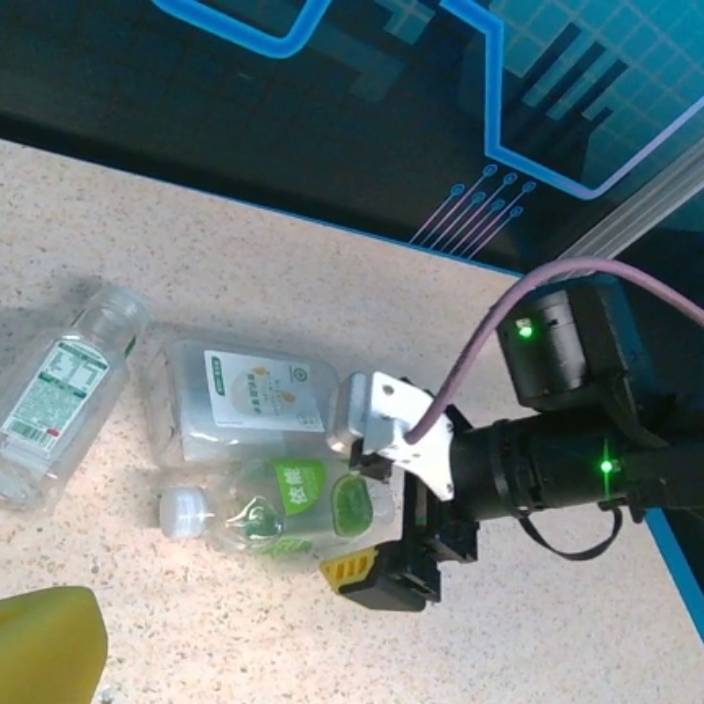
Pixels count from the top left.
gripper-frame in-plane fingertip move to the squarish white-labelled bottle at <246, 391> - left 12.0 cm, down 13.0 cm
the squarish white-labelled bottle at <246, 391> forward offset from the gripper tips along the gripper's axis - 32.6 cm
